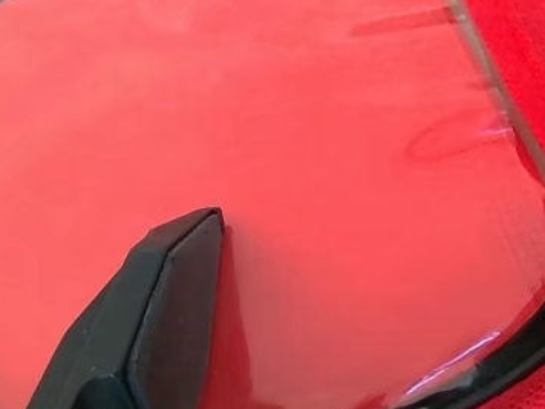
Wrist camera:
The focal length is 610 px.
- the spot at pixel [112, 385] observed depth: 8.0 cm.
- the ping-pong paddle at [199, 153] / the spot at pixel [112, 385] distance: 7.3 cm.
- the spot at pixel [68, 132] vs the spot at pixel [492, 130] closest: The spot at pixel [492, 130].
- lens-to-ping-pong paddle at [199, 153] distance: 14.4 cm.
- the spot at pixel [265, 399] or the spot at pixel [152, 107] farther away: The spot at pixel [152, 107].
- the spot at pixel [437, 31] depth from viewpoint: 15.0 cm.
- camera-to-spot at pixel [505, 374] distance: 10.7 cm.
